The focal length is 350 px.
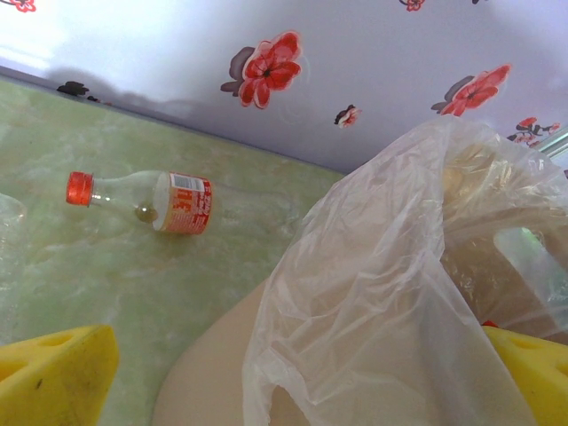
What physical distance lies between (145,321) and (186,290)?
5.1 cm

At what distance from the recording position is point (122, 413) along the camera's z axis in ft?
0.908

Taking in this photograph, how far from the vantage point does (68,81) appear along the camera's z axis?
1.331 feet

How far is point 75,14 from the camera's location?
34.8cm

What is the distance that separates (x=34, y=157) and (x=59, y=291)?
0.141 m

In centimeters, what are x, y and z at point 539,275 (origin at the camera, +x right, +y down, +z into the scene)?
(16.7, 4.1, 22.6)

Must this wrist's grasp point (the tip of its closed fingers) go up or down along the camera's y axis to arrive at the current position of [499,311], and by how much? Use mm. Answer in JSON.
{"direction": "down", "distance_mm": 38}

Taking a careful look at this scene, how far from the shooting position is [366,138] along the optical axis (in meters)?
0.594

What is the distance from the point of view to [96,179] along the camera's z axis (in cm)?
32.0

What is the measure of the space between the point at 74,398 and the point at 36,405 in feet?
0.039

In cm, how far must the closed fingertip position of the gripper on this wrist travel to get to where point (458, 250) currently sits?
18.8

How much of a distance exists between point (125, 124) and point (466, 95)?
0.504 meters

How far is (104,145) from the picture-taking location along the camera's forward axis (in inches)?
15.39

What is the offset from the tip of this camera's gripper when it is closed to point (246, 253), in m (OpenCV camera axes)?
(-0.047, 0.020, 0.329)

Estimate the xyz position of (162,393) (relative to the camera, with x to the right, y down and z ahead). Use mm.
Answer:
(-100, 150, 286)

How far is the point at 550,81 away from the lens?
55.5 centimetres

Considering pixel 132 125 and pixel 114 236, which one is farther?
pixel 132 125

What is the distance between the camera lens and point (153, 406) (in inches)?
11.41

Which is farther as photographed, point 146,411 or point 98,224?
point 98,224

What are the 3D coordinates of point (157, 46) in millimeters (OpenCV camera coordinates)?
(-143, -188, 392)

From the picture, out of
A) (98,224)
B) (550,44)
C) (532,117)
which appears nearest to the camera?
(98,224)

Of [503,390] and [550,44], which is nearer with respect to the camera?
[503,390]

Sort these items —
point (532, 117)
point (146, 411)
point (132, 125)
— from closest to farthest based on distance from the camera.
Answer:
1. point (146, 411)
2. point (132, 125)
3. point (532, 117)

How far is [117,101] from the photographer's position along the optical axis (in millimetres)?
441

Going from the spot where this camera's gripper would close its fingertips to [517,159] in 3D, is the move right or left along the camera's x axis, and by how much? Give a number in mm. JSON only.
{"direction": "right", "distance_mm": 129}

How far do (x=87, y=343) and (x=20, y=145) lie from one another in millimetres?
347

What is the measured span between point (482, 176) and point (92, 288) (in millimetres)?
319
